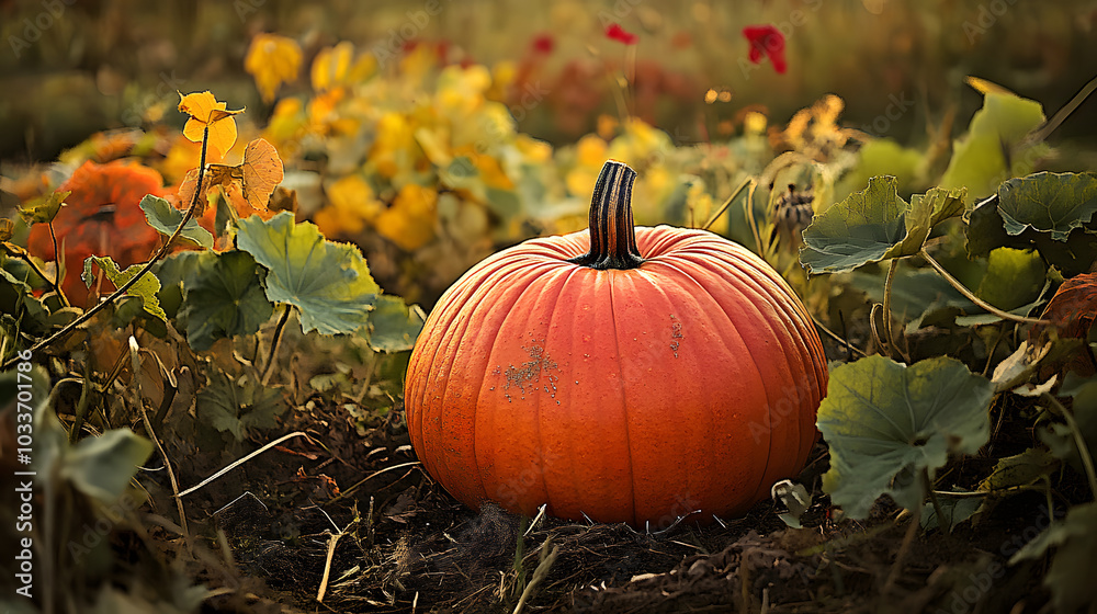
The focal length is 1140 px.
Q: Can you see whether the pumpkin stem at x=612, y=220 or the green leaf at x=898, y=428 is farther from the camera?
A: the pumpkin stem
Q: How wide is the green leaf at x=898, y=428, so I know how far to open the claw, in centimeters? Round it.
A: 13 cm
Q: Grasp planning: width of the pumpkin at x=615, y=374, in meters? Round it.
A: 0.33 m
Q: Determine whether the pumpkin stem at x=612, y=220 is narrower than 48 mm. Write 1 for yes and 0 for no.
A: 1
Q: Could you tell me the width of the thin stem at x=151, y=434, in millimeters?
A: 4 mm
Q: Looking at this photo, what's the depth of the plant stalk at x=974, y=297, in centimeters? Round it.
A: 85 cm
